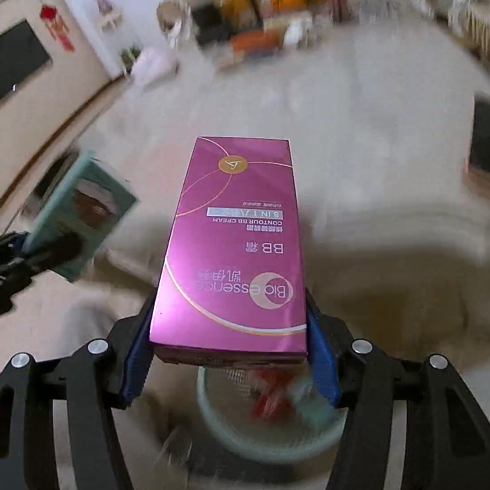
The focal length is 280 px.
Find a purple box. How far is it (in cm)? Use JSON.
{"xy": [231, 295], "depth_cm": 9.8}
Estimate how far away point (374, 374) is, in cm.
6.2
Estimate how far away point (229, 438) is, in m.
0.306
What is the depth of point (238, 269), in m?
0.104
